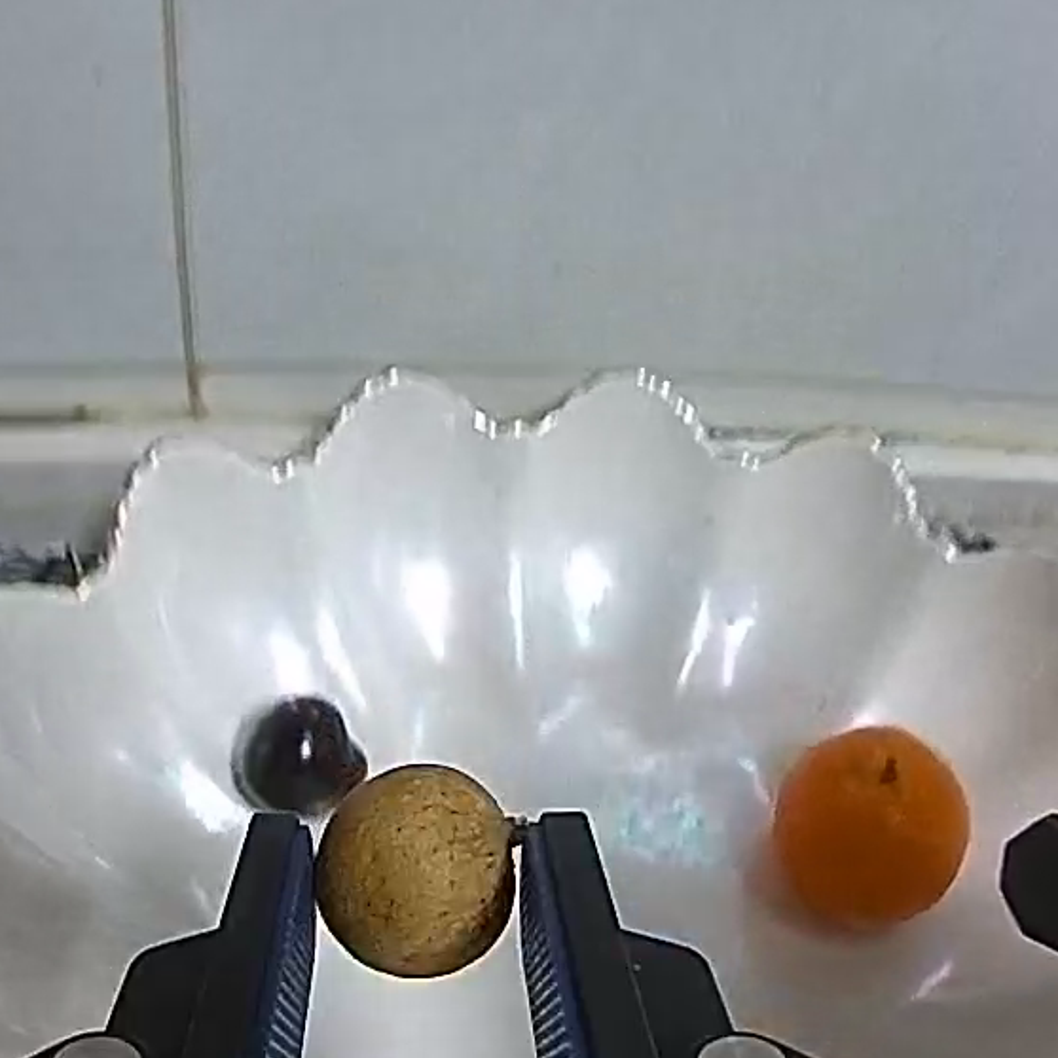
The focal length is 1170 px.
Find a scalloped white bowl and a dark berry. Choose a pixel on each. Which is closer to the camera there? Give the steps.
Scalloped white bowl: at (620, 552), depth ≈ 30.1 cm
Dark berry: at (298, 746), depth ≈ 25.6 cm
Depths: 25.6 < 30.1
Answer: dark berry
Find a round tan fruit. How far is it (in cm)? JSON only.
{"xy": [416, 869], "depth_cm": 11.2}
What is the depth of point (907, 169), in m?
0.277
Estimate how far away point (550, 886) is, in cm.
10.4
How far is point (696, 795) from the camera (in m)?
0.279
